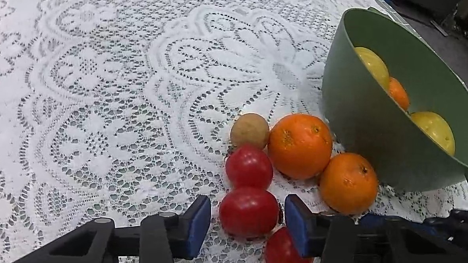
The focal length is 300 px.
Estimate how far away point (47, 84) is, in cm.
18.0
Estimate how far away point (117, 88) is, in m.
0.201
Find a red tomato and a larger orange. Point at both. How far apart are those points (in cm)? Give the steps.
Red tomato: at (249, 168), depth ≈ 17.7 cm
Larger orange: at (300, 141), depth ≈ 19.1 cm
Difference across the image ≈ 3.7 cm
Depth difference = 19.1 − 17.7 = 1.4 cm
Total distance = √(difference across the image² + depth difference²) = √(3.7² + 1.4²) = 4.0 cm
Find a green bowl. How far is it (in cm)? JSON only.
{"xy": [362, 114], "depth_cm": 20.0}
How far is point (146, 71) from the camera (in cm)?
22.4
